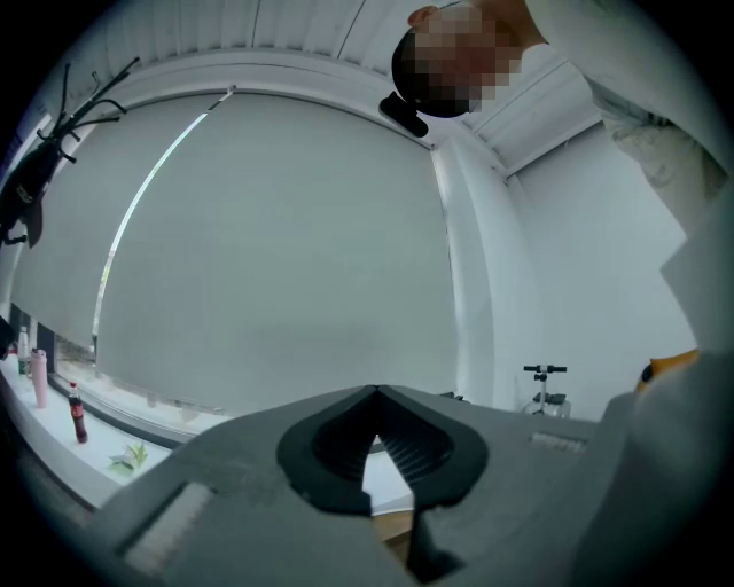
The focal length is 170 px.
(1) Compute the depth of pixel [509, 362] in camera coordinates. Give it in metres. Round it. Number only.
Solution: 0.75
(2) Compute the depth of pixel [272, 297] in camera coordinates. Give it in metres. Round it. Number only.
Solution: 0.56
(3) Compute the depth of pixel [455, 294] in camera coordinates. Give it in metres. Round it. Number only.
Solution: 0.92
